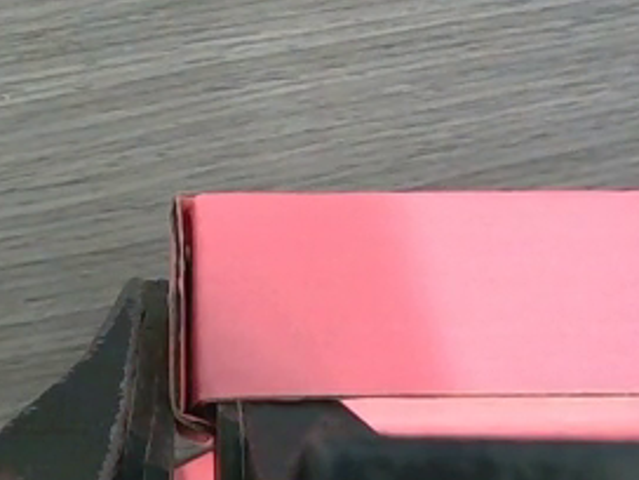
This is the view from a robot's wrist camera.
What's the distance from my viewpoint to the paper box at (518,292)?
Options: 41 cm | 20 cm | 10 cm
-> 10 cm
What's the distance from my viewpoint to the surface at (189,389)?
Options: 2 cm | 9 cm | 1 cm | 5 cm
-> 9 cm
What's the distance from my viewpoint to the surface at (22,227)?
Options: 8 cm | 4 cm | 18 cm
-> 18 cm
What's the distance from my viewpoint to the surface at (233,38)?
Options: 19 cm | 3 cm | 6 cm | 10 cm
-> 19 cm
